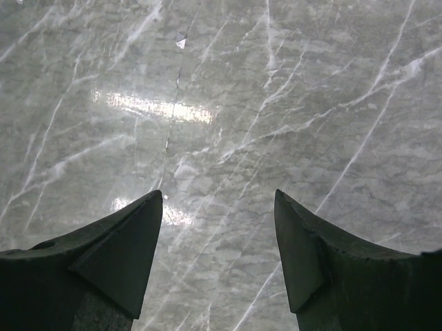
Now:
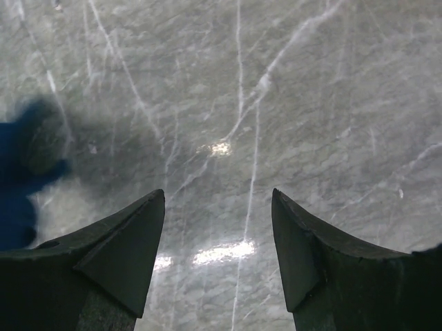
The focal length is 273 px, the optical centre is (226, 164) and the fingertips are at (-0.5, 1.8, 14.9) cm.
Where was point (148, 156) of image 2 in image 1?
[247, 82]
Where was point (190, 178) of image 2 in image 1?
[285, 129]
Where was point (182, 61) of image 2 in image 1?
out of view
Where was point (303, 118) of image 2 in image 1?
[433, 123]
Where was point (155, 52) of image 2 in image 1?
out of view
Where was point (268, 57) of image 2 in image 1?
[432, 42]
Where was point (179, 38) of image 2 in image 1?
out of view
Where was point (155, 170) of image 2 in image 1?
[247, 102]
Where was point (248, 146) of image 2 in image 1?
[364, 124]
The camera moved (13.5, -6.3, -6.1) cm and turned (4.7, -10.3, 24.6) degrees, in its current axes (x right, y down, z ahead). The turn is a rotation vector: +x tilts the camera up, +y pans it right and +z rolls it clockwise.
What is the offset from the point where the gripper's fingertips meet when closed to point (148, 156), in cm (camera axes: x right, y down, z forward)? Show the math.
Same point in image 1: (247, 82)
Lens distortion: small
Without the rotation = (247, 82) rotated by (-4.7, 10.3, -24.6) degrees = (263, 92)
Disparity in x = 263 - 148 = 115 px
Pixels from centre = 263 - 226 = 37 px
Depth = (focal length * move right - pixels from centre * move ahead) / disparity = (273 * 13.5 - 37 * (-6.1)) / 115 = (3685.5 - (-225.7)) / 115 = 3911.2 / 115 = 34.0 cm
Right of the camera = (x - centre x) * depth / focal length = (148 - 226) * 34.0 / 273 = -9.7 cm
Down from the camera = (y - centre y) * depth / focal length = (156 - 164) * 34.0 / 273 = -1.0 cm
From the fingertips = (right, down, depth) - fingertips = (-9.7, -1.0, 34.0) - (-0.5, 1.8, 14.9) = (-9.2, -2.8, 19.1) cm
Between the fingers? no
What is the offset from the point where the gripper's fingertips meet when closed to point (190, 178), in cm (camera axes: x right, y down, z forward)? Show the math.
Same point in image 1: (285, 129)
Lens distortion: small
Without the rotation = (285, 129) rotated by (-4.7, 10.3, -24.6) degrees = (320, 117)
Disparity in x = 320 - 190 = 130 px
Pixels from centre = 320 - 226 = 94 px
Depth = (focal length * move right - pixels from centre * move ahead) / disparity = (273 * 13.5 - 94 * (-6.1)) / 130 = (3685.5 - (-573.4)) / 130 = 4258.9 / 130 = 32.8 cm
Right of the camera = (x - centre x) * depth / focal length = (190 - 226) * 32.8 / 273 = -4.3 cm
Down from the camera = (y - centre y) * depth / focal length = (178 - 164) * 32.8 / 273 = 1.7 cm
From the fingertips = (right, down, depth) - fingertips = (-4.3, 1.7, 32.8) - (-0.5, 1.8, 14.9) = (-3.8, -0.1, 17.9) cm
Between the fingers? no
